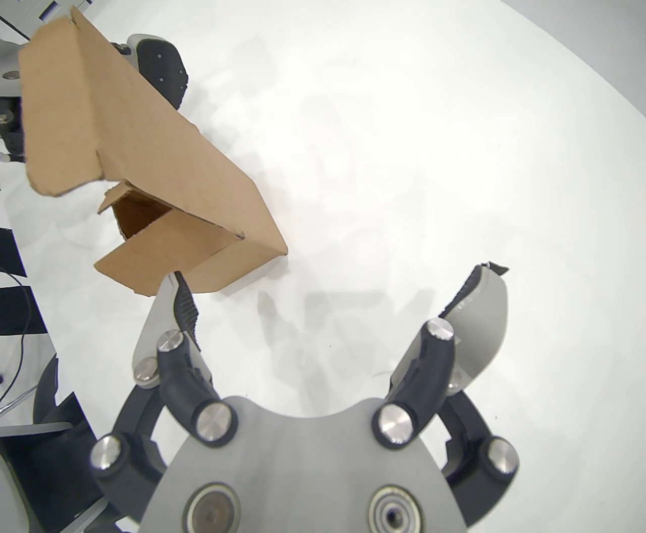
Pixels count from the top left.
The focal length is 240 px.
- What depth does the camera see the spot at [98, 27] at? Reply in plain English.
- By my estimate, the spot at [98, 27] is 305 millimeters from the camera.
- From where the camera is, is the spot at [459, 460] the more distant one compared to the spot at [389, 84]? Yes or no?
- no
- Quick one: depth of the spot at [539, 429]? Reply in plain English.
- The estimated depth of the spot at [539, 429] from the camera is 159 millimeters.
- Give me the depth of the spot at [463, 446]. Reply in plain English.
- By my estimate, the spot at [463, 446] is 71 millimeters from the camera.
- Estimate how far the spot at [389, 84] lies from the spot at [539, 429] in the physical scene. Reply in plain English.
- The spot at [389, 84] lies at a distance from the spot at [539, 429] of about 301 millimeters.
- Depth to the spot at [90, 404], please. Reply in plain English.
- The picture puts the spot at [90, 404] at a depth of 247 millimeters.
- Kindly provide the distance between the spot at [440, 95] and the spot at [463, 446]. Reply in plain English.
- In the real scene, the spot at [440, 95] and the spot at [463, 446] are separated by 242 millimeters, point to point.
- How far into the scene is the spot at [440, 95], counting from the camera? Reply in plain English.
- The spot at [440, 95] appears at a camera distance of 199 millimeters.
